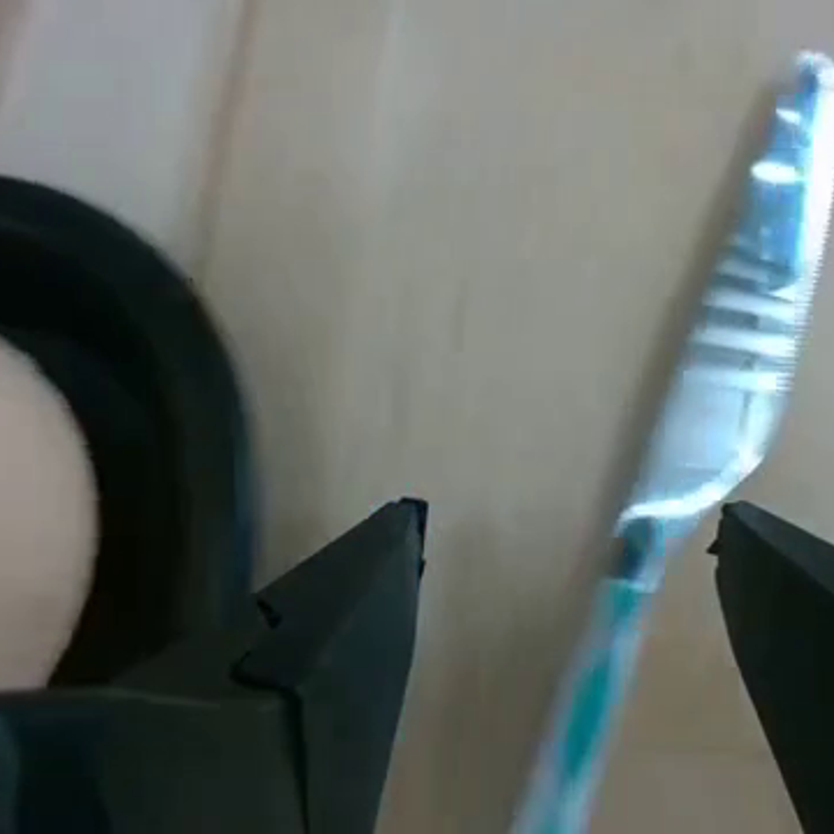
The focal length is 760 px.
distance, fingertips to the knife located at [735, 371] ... 4.7 centimeters
